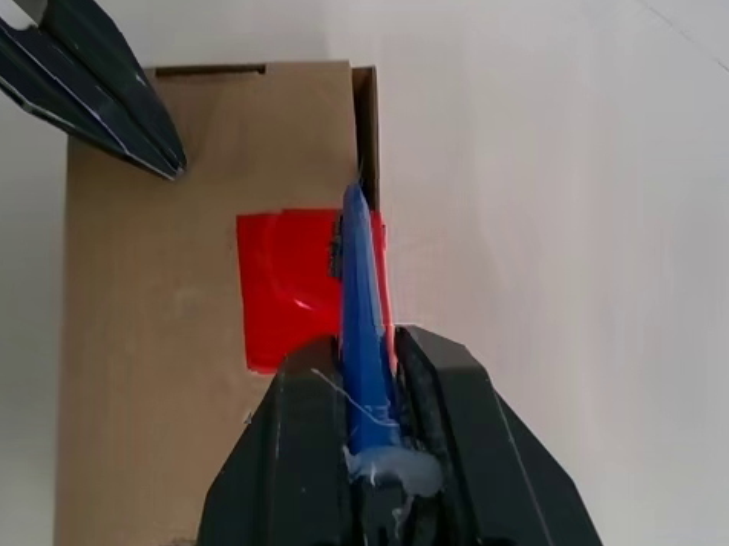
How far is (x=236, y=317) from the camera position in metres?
0.157

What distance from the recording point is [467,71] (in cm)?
25.7

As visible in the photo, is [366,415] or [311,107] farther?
[311,107]

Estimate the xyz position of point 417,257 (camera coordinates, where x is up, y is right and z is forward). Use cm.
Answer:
(0.6, 2.0, 23.3)

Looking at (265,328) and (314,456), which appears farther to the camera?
(265,328)

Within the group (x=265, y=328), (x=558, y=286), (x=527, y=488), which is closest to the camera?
(x=527, y=488)

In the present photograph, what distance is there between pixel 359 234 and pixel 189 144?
8.6 cm

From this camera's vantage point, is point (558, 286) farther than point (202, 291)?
Yes

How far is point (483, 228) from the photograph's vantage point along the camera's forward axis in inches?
9.39

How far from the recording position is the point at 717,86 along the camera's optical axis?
0.268 m

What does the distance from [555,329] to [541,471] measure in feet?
0.576

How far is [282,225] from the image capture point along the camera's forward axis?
0.529 ft

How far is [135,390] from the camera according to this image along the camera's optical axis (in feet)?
0.495

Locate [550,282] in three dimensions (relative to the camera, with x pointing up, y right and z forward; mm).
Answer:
(-4, 71, 235)

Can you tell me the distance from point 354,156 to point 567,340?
0.114m

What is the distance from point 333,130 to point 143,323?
75 millimetres

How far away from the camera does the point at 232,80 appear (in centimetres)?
17.5

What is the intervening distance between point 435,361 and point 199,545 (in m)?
0.035

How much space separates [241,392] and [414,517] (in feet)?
0.323

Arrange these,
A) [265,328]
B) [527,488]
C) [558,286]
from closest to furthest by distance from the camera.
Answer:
[527,488] → [265,328] → [558,286]

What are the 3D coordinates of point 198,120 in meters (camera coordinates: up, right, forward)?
(0.043, -0.047, 0.171)

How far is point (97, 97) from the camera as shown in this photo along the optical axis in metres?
0.150

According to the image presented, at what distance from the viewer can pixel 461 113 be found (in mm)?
251
